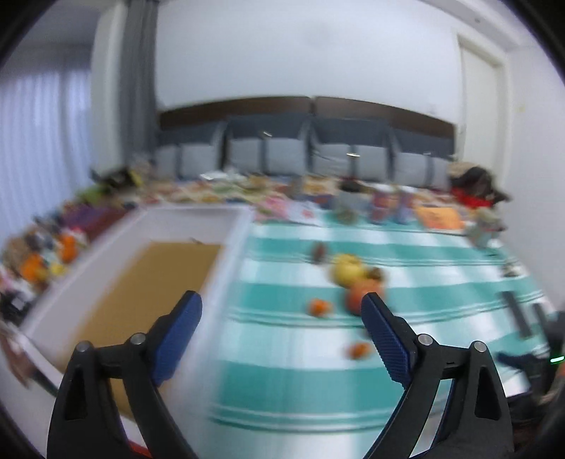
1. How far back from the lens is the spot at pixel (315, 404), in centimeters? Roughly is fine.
21 centimeters.
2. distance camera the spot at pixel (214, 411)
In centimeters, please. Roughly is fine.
20 centimeters.
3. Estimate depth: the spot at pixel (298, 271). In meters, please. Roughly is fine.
0.46 meters.
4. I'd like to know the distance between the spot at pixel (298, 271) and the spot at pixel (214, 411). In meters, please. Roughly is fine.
0.32 meters.
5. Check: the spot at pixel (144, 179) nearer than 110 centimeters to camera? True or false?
False.
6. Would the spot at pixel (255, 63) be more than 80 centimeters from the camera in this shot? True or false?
True.
